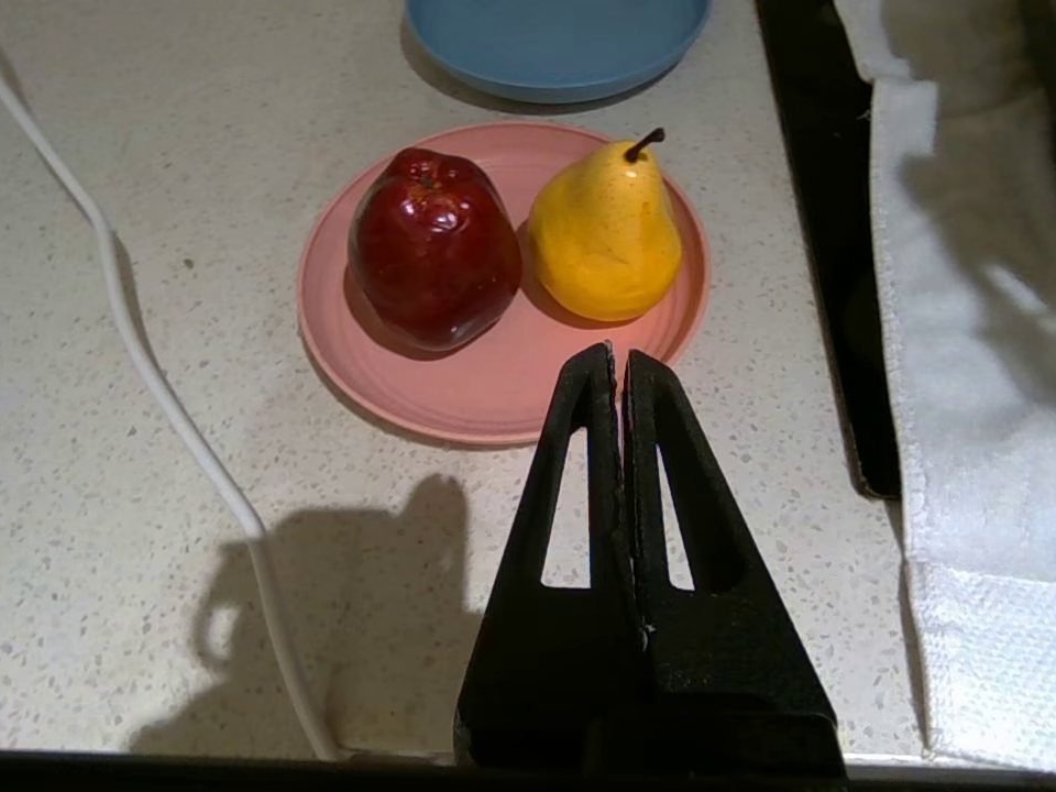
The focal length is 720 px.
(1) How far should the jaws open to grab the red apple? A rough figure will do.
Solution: The red apple is roughly 7 centimetres across.
